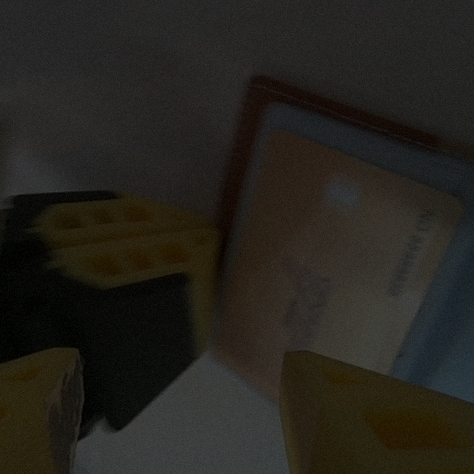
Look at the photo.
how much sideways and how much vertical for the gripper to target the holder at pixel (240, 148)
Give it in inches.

Move 0.8 in to the right and 0.4 in up.

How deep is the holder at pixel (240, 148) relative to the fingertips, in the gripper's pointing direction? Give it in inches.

3.4 in or so.

